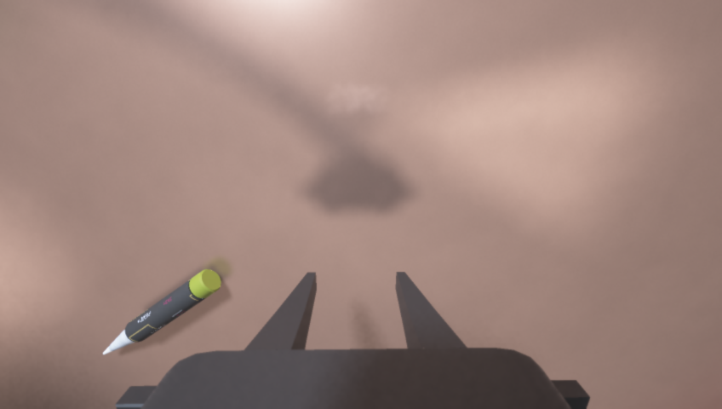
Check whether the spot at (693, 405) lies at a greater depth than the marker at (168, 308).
yes
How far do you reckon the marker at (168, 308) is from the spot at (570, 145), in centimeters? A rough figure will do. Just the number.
28
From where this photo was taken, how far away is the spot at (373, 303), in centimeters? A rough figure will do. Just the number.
21
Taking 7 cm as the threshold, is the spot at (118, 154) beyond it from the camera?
yes
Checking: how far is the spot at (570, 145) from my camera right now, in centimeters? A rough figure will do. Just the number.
17
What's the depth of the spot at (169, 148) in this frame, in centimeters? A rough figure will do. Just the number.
17
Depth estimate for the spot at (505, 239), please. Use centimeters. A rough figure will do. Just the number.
19
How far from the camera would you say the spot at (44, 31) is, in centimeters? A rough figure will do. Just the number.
15
